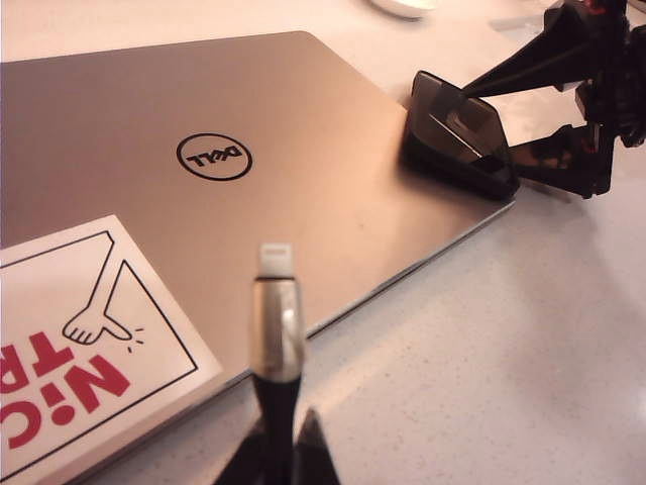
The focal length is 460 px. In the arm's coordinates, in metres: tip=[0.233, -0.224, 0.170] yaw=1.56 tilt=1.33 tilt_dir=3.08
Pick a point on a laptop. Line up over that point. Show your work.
Laptop: at (223, 147)
Where the gripper would land: (286, 427)
Error right in the picture ≈ -0.043 m
Error up in the picture ≈ 0.182 m
Picture right, in the arm's axes = (cos(yaw), sin(yaw)) = (cos(1.56), sin(1.56)) = (0.011, 1.000)
Picture up, in the arm's axes = (-sin(yaw), cos(yaw)) = (-1.000, 0.011)
Move = error right · picture right + error up · picture up = -0.043 · (0.011, 1.000) + 0.182 · (-1.000, 0.011) = (-0.182, -0.041) m
Target = tip + move = (0.233, -0.224) + (-0.182, -0.041) = (0.051, -0.265) m
Length of the move = √((-0.182)² + (-0.041)²) = 0.187 m
Lined up already (within 0.02 m)? 0.187 ≥ 0.02, so no
